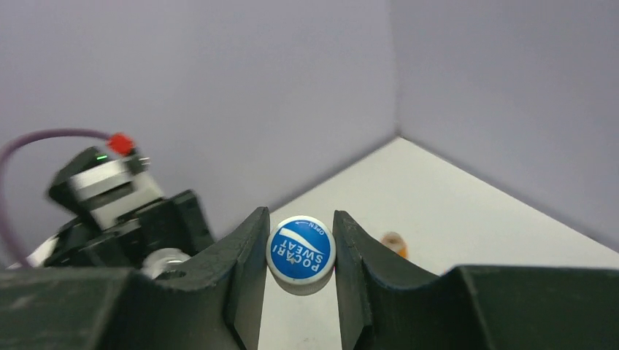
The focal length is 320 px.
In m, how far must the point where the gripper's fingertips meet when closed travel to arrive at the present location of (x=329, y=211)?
0.73

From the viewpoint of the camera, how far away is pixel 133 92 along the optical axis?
0.59 m

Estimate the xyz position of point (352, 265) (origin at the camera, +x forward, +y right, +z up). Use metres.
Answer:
(0.089, 0.013, -0.025)

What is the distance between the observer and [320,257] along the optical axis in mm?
124

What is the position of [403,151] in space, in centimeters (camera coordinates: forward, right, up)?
(99.5, 30.2, 7.3)

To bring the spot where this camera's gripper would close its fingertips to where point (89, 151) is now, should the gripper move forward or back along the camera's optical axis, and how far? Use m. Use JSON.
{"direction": "forward", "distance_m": 0.203}

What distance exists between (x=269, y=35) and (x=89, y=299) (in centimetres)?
71.7

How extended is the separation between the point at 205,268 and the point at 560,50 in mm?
687

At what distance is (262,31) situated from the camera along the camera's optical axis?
0.66m

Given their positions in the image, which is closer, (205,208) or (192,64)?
(192,64)

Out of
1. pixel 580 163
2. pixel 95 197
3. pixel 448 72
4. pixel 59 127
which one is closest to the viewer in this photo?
pixel 95 197

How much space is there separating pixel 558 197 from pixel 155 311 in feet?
2.77

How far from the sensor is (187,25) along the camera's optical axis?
0.59 m

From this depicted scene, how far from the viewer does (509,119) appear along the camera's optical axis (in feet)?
2.24

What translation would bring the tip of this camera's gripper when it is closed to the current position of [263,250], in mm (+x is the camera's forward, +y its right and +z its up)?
(-26, -14, -11)

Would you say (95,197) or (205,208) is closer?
(95,197)

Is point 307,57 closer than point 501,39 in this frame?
No

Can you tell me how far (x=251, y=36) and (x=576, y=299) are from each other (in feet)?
2.32

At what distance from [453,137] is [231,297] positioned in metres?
0.89

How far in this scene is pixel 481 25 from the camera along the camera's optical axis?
24.81 inches

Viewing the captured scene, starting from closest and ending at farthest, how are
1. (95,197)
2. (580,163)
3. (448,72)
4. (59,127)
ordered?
(95,197) → (59,127) → (580,163) → (448,72)

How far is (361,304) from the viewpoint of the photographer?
7.5cm

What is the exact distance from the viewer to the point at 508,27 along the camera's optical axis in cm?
58.8

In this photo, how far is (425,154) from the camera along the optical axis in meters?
0.96

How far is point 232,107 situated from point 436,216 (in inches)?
21.75

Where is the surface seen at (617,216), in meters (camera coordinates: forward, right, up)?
(0.591, 0.584, -0.078)

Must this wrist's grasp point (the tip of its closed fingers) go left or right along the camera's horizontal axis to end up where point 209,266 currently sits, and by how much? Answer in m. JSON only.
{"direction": "left", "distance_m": 0.022}
